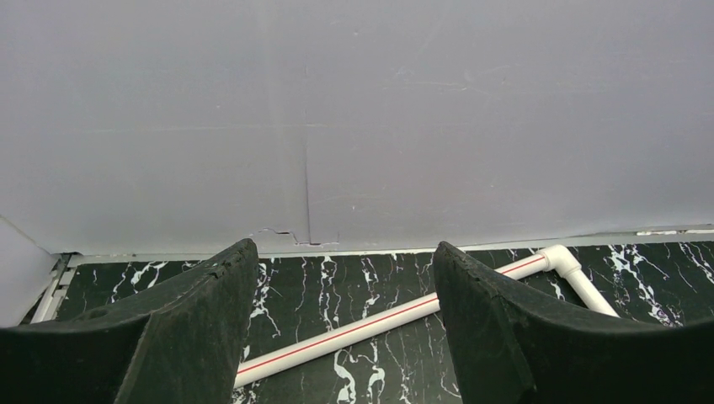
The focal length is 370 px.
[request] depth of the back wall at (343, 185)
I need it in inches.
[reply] 18.9in from the camera.
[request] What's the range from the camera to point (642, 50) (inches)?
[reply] Close to 14.3in.
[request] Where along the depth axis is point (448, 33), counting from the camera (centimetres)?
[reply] Somewhere near 33.4cm.
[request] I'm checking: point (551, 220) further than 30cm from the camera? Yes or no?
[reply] Yes
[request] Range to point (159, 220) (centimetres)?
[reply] Approximately 51.0cm.
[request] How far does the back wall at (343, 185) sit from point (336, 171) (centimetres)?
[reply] Straight line: 2.8cm.
